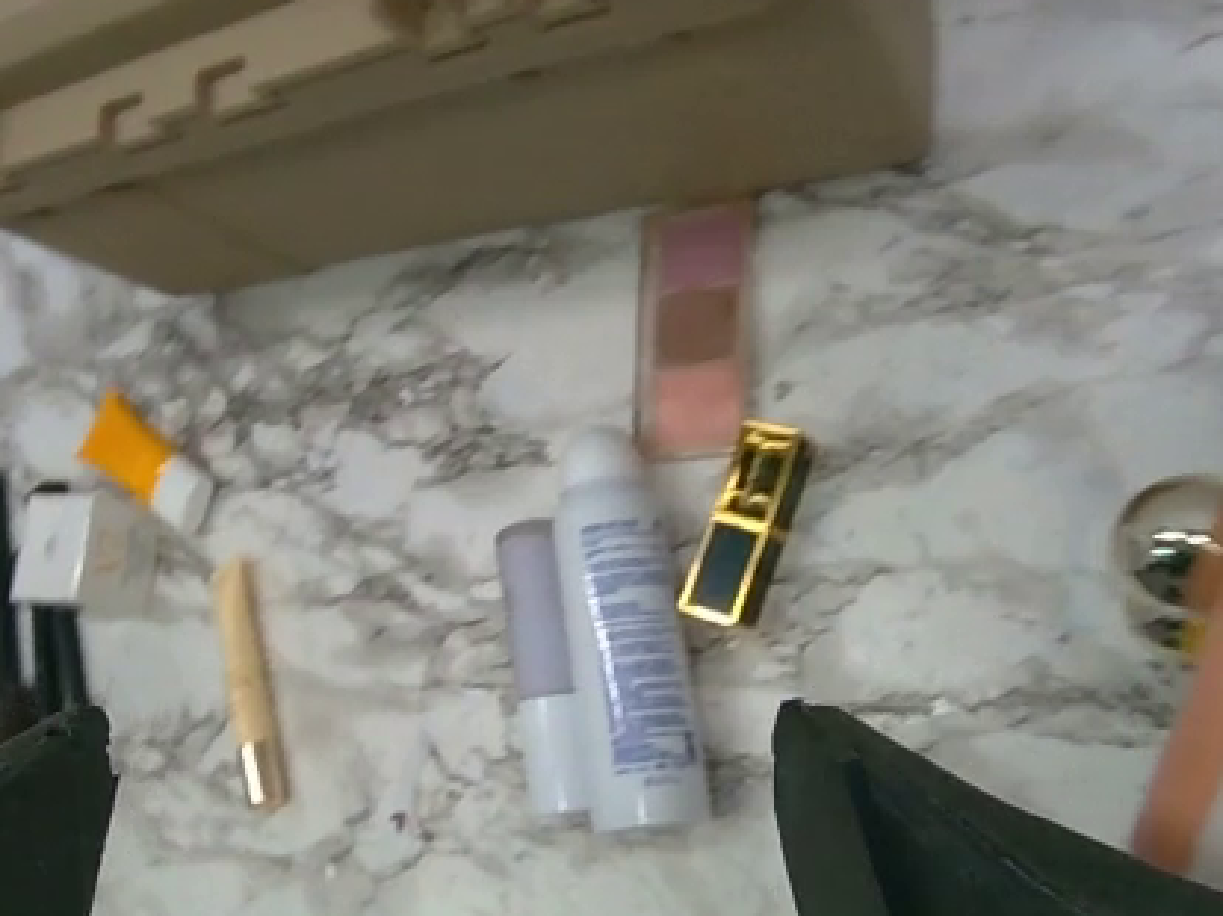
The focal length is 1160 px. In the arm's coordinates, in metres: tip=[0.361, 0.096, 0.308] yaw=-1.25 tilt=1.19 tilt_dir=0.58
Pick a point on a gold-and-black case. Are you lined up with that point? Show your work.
Gold-and-black case: pixel (742, 524)
Where the gripper would land if lowered straight down: (957, 806)
Gap right in the image ≈ -0.060 m
Gap up in the image ≈ 0.103 m
Image right, in the arm's axes = (cos(yaw), sin(yaw)) = (cos(-1.25), sin(-1.25)) = (0.315, -0.949)
Image up, in the arm's axes = (-sin(yaw), cos(yaw)) = (0.949, 0.315)
Move = gap right × image right + gap up × image up = -0.060 × (0.315, -0.949) + 0.103 × (0.949, 0.315) = (0.079, 0.089) m
Target = tip + move = (0.361, 0.096) + (0.079, 0.089) = (0.440, 0.185) m
Distance to move = √(0.079² + 0.089²) = 0.119 m
Lined up (within 0.02 m)? 0.119 ≥ 0.02, so no
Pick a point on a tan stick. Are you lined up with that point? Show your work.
Tan stick: pixel (246, 681)
Where the gripper would land if lowered straight down: (957, 806)
Gap right in the image ≈ -0.318 m
Gap up in the image ≈ 0.072 m
Image right, in the arm's axes = (cos(yaw), sin(yaw)) = (cos(-1.25), sin(-1.25)) = (0.315, -0.949)
Image up, in the arm's axes = (-sin(yaw), cos(yaw)) = (0.949, 0.315)
Move = gap right × image right + gap up × image up = -0.318 × (0.315, -0.949) + 0.072 × (0.949, 0.315) = (-0.032, 0.324) m
Target = tip + move = (0.361, 0.096) + (-0.032, 0.324) = (0.329, 0.420) m
Distance to move = √((-0.032)² + 0.324²) = 0.326 m
Lined up (within 0.02 m)? 0.326 ≥ 0.02, so no
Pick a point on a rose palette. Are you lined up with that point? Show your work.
Rose palette: pixel (698, 320)
Where the gripper would land if lowered straight down: (957, 806)
Gap right in the image ≈ -0.076 m
Gap up in the image ≈ 0.193 m
Image right, in the arm's axes = (cos(yaw), sin(yaw)) = (cos(-1.25), sin(-1.25)) = (0.315, -0.949)
Image up, in the arm's axes = (-sin(yaw), cos(yaw)) = (0.949, 0.315)
Move = gap right × image right + gap up × image up = -0.076 × (0.315, -0.949) + 0.193 × (0.949, 0.315) = (0.159, 0.133) m
Target = tip + move = (0.361, 0.096) + (0.159, 0.133) = (0.520, 0.229) m
Distance to move = √(0.159² + 0.133²) = 0.207 m
Lined up (within 0.02 m)? 0.207 ≥ 0.02, so no
